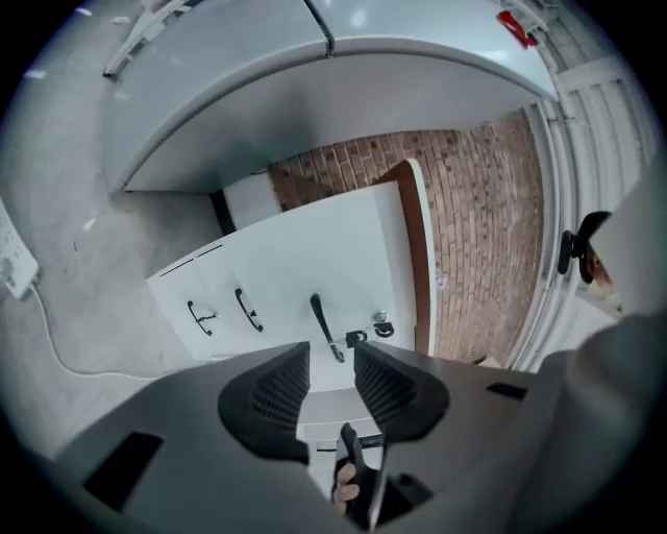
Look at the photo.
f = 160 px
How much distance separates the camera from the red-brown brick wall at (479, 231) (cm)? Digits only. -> 79.9
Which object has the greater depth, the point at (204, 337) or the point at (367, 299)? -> point at (204, 337)
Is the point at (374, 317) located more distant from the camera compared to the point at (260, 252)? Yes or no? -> Yes
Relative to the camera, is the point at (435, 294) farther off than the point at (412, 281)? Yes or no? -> No
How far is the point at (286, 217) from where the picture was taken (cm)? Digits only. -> 26.1
